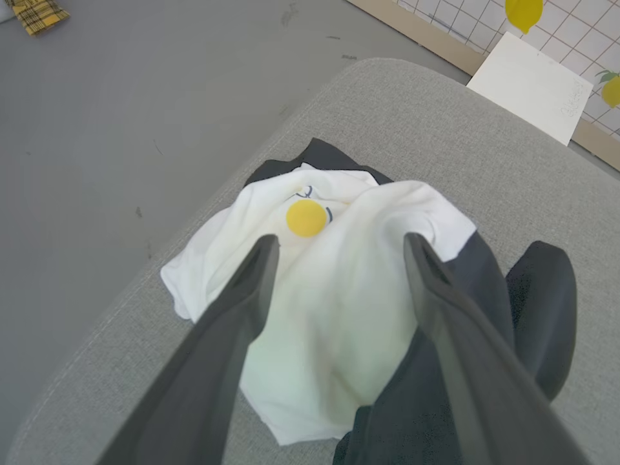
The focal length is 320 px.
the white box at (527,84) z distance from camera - 57 centimetres.
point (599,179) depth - 26 centimetres.
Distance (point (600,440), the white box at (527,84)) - 61 centimetres.
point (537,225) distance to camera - 24 centimetres.
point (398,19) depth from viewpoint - 72 centimetres.
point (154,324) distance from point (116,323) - 3 centimetres.
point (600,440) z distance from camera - 19 centimetres.
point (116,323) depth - 23 centimetres.
